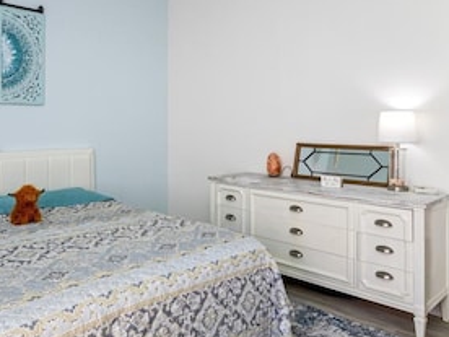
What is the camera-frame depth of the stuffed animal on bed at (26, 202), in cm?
294.2
